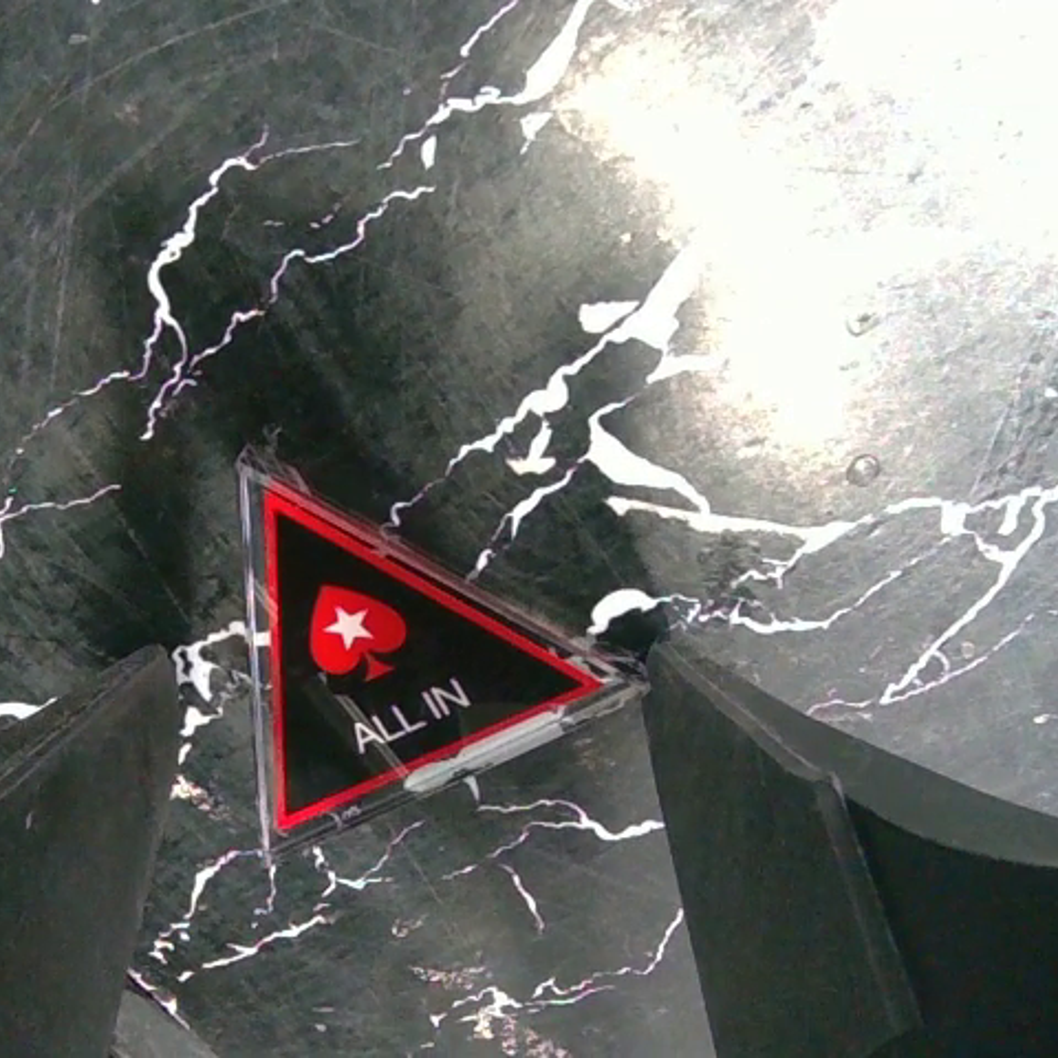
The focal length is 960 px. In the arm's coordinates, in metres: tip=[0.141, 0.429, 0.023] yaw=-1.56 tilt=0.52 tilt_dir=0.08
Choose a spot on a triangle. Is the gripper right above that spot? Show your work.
Triangle: pixel (419, 682)
Going straight down, the gripper lands at: (412, 660)
Offset right in the picture ~ 0.001 m
Offset up in the picture ~ -0.004 m
Picture right, in the arm's axes = (cos(yaw), sin(yaw)) = (cos(-1.56), sin(-1.56)) = (0.011, -1.000)
Picture up, in the arm's axes = (-sin(yaw), cos(yaw)) = (1.000, 0.011)
Move = offset right * picture right + offset up * picture up = 0.001 * (0.011, -1.000) + (-0.004) * (1.000, 0.011) = (-0.004, -0.001) m
New position = tip + move = (0.141, 0.429) + (-0.004, -0.001) = (0.137, 0.428) m
Length of the move = sqrt((-0.004)**2 + (-0.001)**2) = 0.004 m
Lined up (within 0.02 m)? 0.004 < 0.02, so yes
